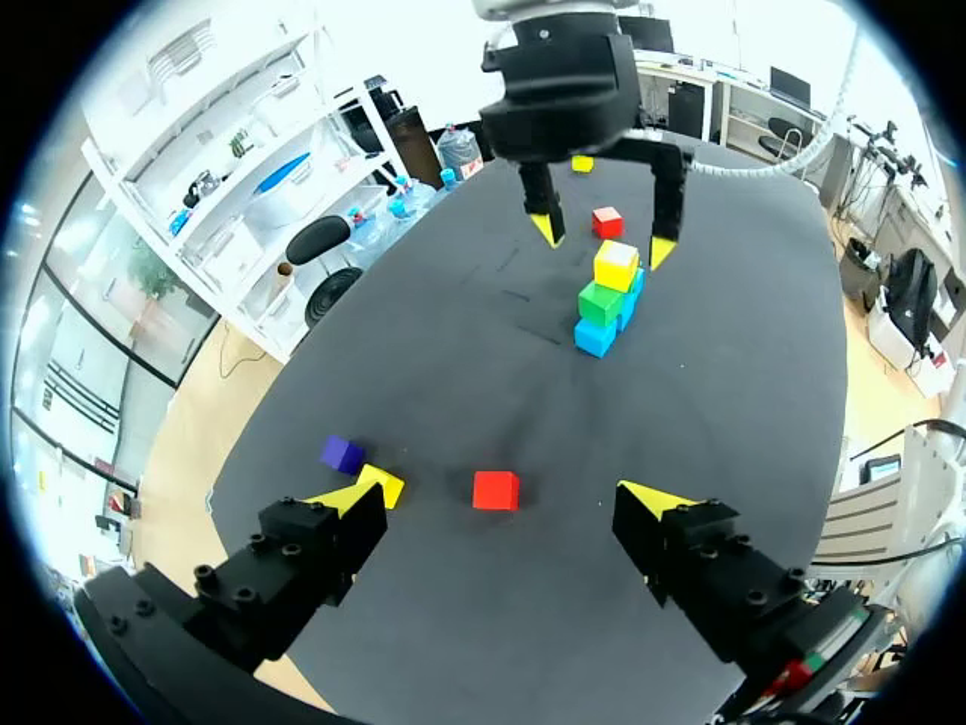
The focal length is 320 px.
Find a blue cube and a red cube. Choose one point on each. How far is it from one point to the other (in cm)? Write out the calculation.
Blue cube: pixel (592, 339), depth ≈ 28.1 cm
Red cube: pixel (494, 487), depth ≈ 23.4 cm
Difference across the image ≈ 14.8 cm
Depth difference = 28.1 − 23.4 = 4.7 cm
Straight-line distance = √(difference across the image² + depth difference²) = √(14.8² + 4.7²) = 15.5 cm
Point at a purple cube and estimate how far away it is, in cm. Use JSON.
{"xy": [340, 453], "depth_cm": 27.9}
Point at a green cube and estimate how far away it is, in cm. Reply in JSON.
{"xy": [598, 302], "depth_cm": 25.7}
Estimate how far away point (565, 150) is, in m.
0.116
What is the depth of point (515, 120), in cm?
11.1
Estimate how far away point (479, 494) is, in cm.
23.4
